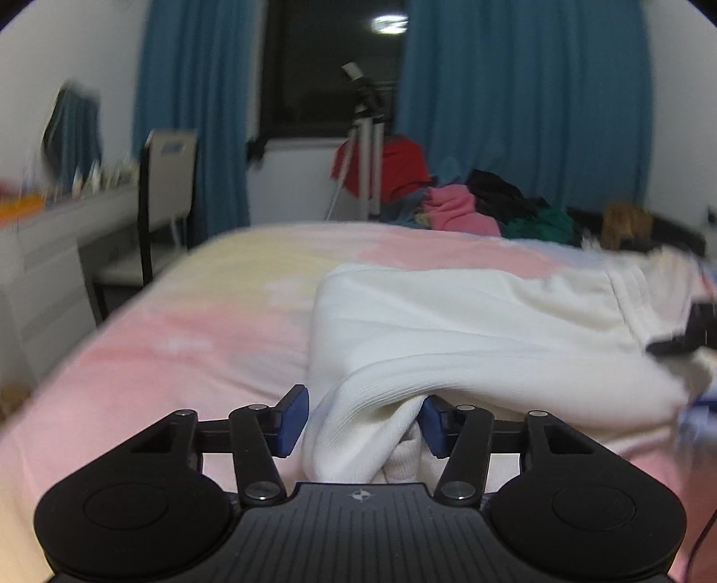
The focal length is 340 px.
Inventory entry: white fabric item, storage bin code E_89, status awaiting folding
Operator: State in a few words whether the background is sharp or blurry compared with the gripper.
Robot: Blurry
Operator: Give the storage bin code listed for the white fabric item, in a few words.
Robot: E_89
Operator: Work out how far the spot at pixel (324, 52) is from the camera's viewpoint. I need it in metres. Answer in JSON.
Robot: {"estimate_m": 1.53}
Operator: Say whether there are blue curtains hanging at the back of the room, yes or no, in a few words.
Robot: Yes, there are
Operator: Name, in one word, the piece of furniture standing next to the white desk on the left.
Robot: Chair
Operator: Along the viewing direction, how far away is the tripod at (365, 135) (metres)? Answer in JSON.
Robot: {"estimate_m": 1.12}
